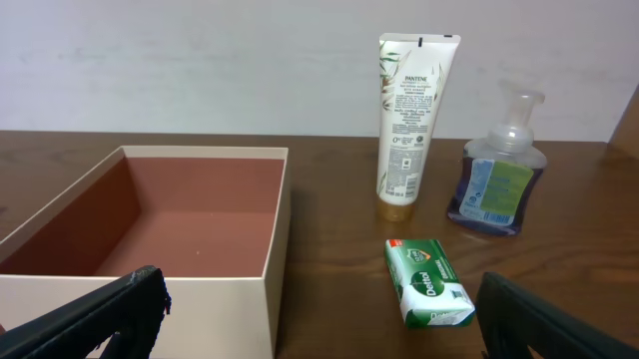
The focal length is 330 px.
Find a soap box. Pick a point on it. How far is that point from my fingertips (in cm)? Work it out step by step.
Where the fingertips would meet: pixel (315, 296), depth ≈ 9.5 cm
Soap box: pixel (435, 304), depth ≈ 26.2 cm
Ahead = object depth - fingertip depth = 26.2 - 9.5 = 16.7 cm
Right of the fingertips ≈ 9.7 cm
Down from the fingertips ≈ 6.8 cm
Distance = √(ahead² + right² + down²) = √(16.7² + 9.7² + 6.8²) = 20.5 cm
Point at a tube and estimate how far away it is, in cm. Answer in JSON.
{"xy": [415, 55], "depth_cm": 31.6}
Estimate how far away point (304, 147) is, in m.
0.580
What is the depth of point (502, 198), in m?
0.351
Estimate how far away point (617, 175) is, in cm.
50.9
